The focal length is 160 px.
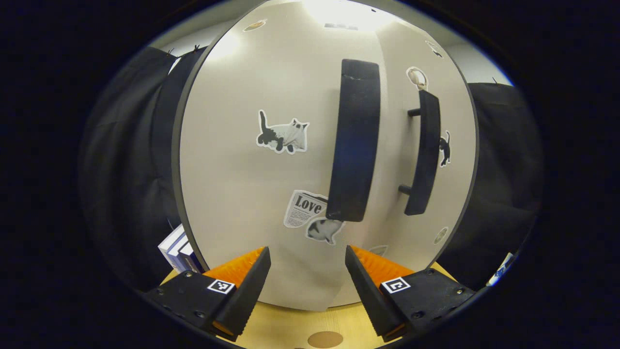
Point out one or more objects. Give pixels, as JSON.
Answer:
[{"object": "tabletop", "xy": [310, 325]}, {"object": "cabinet", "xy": [232, 184]}]

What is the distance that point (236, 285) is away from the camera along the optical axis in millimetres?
67

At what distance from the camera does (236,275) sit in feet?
0.262

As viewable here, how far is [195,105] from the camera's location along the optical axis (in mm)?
142
